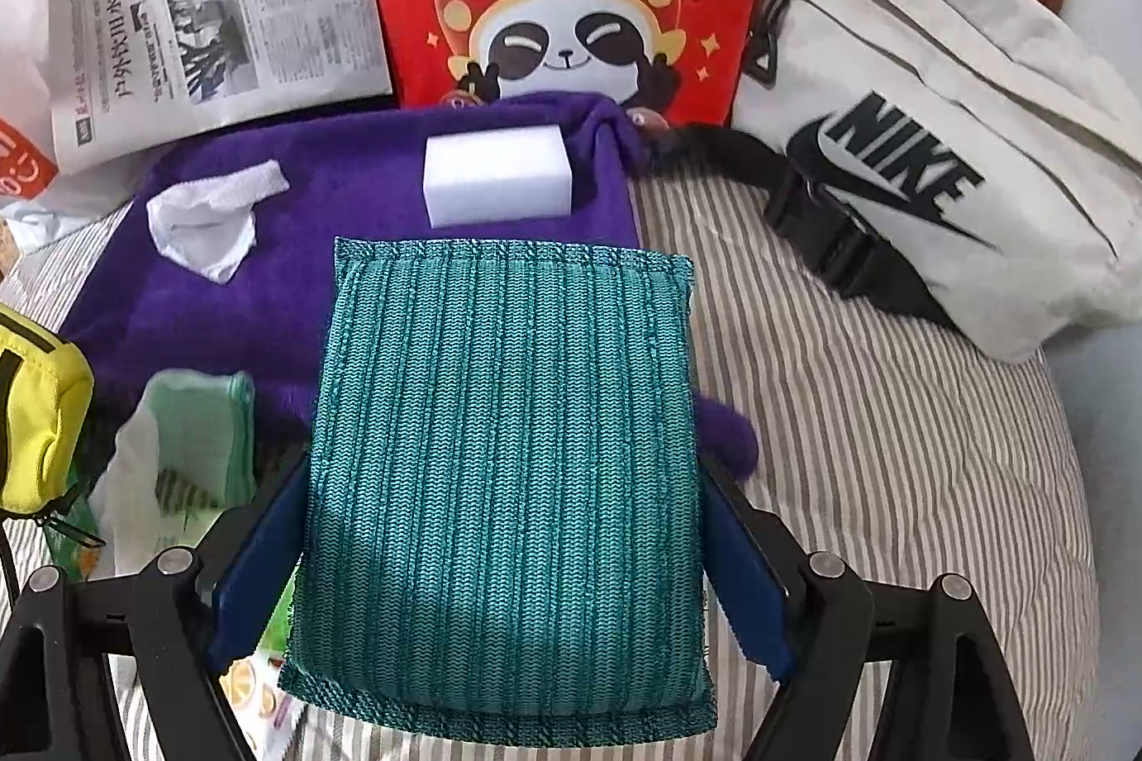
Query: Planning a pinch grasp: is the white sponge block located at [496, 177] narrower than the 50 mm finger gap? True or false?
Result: False
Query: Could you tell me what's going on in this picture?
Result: A gripper holds a ribbed teal pad above a striped quilted surface, with a purple cloth, a white block, a newspaper, a yellow pouch and a pale bag lying around it.
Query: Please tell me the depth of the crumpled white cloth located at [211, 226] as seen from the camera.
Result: 282 mm
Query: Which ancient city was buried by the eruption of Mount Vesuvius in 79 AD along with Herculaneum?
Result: It was the Roman city of Pompeii.
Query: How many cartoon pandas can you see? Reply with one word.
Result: One
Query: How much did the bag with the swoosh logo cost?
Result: I can't tell its price from the photo.
